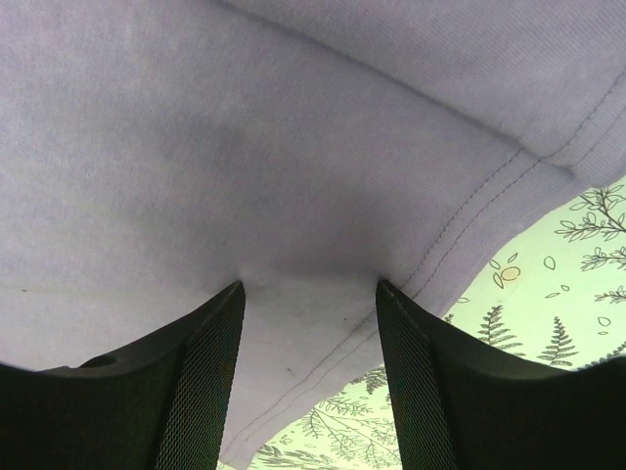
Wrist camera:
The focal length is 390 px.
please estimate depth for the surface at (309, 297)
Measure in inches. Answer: 6.4 inches.
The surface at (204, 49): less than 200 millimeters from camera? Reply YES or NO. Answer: YES.
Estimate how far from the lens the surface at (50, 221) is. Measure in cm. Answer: 14.2 centimeters.
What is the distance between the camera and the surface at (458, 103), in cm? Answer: 10.9 centimeters.
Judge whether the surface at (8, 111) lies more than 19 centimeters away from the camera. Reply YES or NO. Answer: NO.
